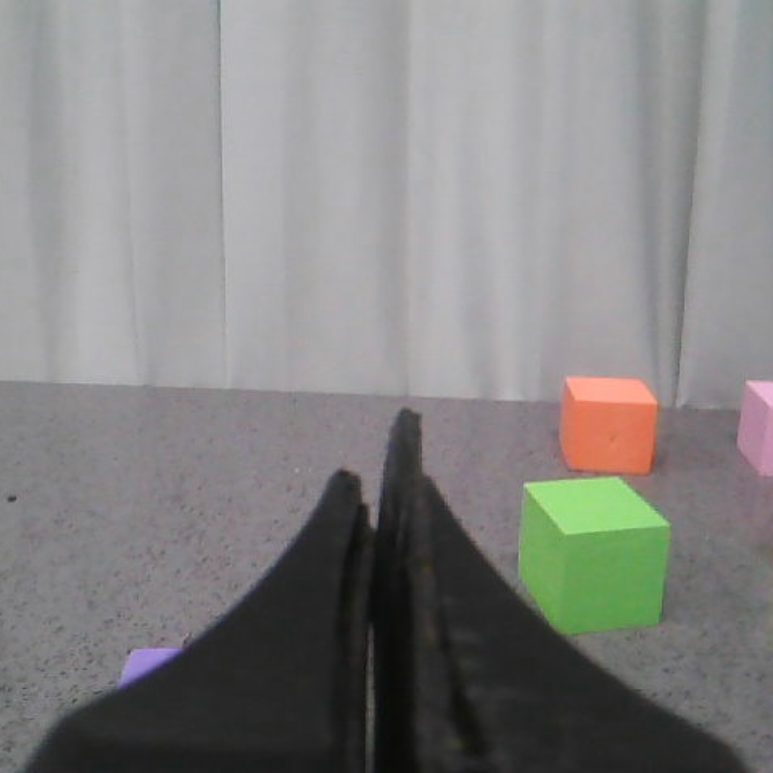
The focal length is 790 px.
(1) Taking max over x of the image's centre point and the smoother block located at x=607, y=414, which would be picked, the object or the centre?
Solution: the object
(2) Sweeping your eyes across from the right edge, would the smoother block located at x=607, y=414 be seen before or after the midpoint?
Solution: before
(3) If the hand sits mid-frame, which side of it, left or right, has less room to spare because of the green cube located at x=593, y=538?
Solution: right
